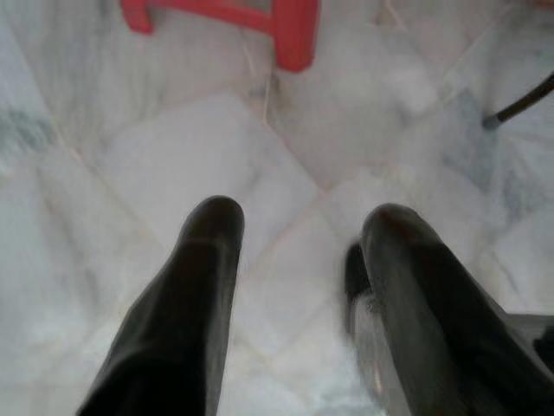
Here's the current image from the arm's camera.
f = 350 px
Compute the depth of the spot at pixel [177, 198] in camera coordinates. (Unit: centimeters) 67 centimeters
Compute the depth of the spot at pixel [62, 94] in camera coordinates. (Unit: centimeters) 66 centimeters
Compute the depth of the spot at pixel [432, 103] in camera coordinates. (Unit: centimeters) 67 centimeters
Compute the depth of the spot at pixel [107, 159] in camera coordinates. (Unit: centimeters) 66 centimeters
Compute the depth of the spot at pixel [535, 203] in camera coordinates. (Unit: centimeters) 69 centimeters
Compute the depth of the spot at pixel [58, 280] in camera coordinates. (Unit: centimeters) 67 centimeters
